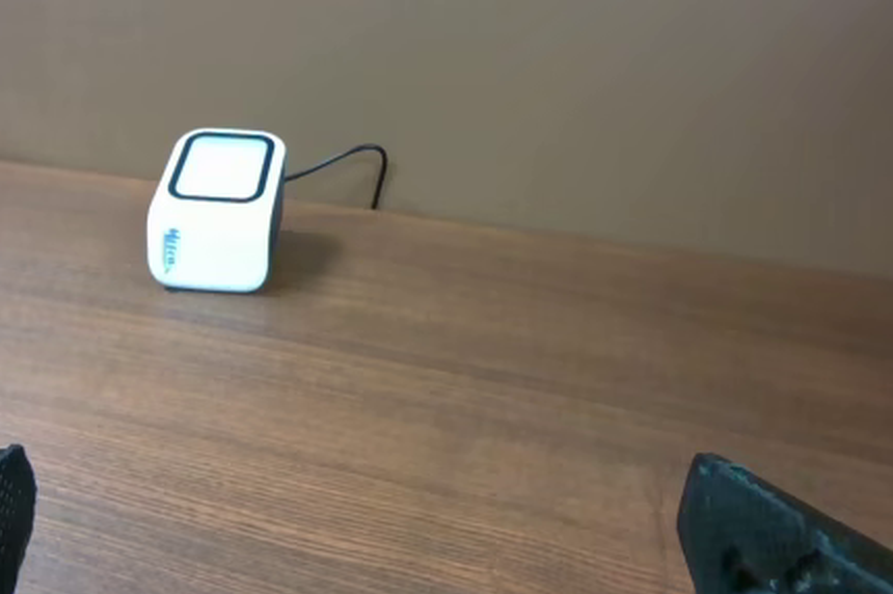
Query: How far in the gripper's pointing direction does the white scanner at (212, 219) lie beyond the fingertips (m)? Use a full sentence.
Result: The forward offset of the white scanner at (212, 219) from the gripper's fingertips along the gripper's pointing direction is 0.371 m.
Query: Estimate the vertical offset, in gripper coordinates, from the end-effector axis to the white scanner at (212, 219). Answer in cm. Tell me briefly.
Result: It's 11.7 cm down.
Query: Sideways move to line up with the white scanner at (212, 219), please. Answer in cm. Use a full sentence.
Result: The side-to-side move that centers the gripper on the white scanner at (212, 219) is 10.6 cm to the left.
